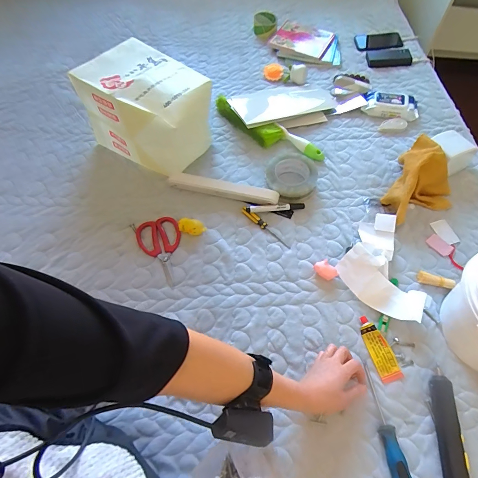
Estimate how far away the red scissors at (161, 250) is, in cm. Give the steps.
Edges: (154, 220), (173, 286)
True span parallel to the image plane ≈ 14.2 cm
Span in pixels = √((173 − 154)² + (286 − 220)²) = 69 px
Focal length ≈ 310 px
Distance = focal length × true span ÷ span in pixels = 310 × 14.2 ÷ 69 = 63.8 cm
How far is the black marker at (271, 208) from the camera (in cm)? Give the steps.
Edges: (246, 209), (304, 206)
True span parallel to the image plane ≈ 13.4 cm
Span in pixels = √((304 − 246)² + (209 − 206)²) = 58 px
Distance = focal length × true span ÷ span in pixels = 310 × 13.4 ÷ 58 = 71.6 cm
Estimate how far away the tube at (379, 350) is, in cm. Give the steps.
Edges: (364, 316), (394, 381)
True span parallel to the image plane ≈ 12.8 cm
Span in pixels = √((394 − 364)² + (381 − 316)²) = 72 px
Distance = focal length × true span ÷ span in pixels = 310 × 12.8 ÷ 72 = 55.1 cm
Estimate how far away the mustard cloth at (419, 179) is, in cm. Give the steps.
Edges: (423, 134), (397, 224)
True span parallel to the image plane ≈ 21.7 cm
Span in pixels = √((423 − 397)² + (224 − 134)²) = 94 px
Distance = focal length × true span ÷ span in pixels = 310 × 21.7 ÷ 94 = 71.6 cm
